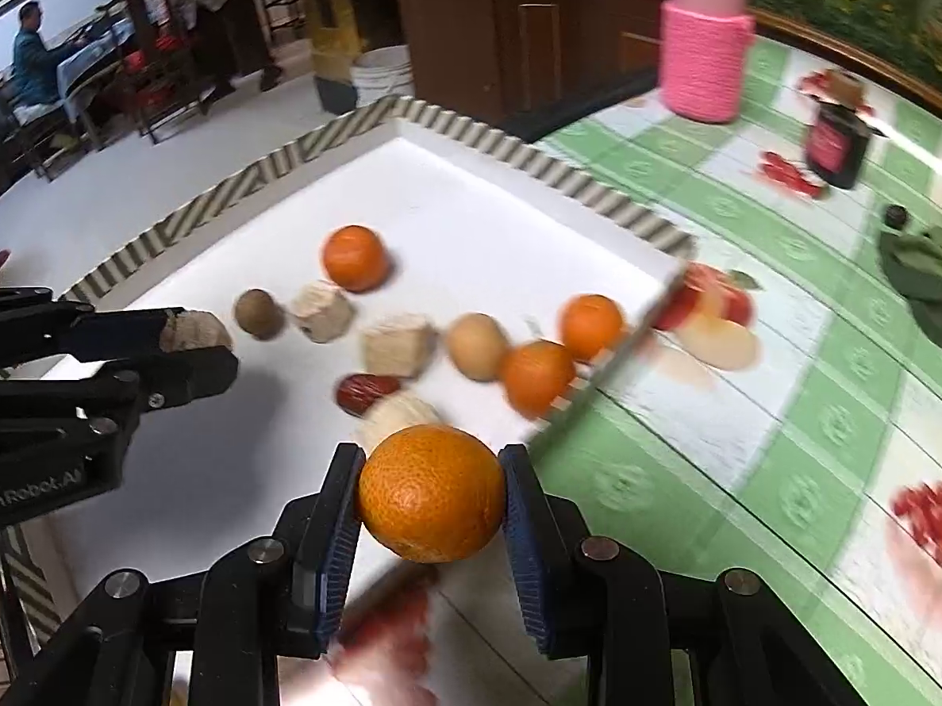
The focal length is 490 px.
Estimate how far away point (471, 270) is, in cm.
24.7
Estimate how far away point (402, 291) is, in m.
0.24
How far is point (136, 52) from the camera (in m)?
2.49
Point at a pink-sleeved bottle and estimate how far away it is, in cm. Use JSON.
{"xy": [708, 31], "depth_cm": 28.6}
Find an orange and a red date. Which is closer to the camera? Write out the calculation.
Orange: pixel (430, 485), depth ≈ 9.8 cm
Red date: pixel (359, 393), depth ≈ 19.2 cm
Depths: 9.8 < 19.2
Closer: orange
